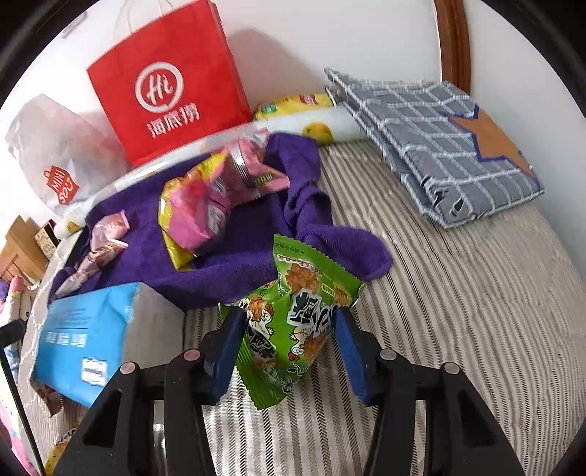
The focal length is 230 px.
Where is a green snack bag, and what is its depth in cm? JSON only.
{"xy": [292, 309], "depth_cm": 10.3}
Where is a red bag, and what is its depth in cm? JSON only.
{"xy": [167, 86], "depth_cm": 22.6}
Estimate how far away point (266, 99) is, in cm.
36.9
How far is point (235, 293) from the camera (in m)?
0.150
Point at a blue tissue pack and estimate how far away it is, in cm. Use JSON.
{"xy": [137, 314], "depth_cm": 10.6}
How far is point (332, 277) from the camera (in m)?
0.118
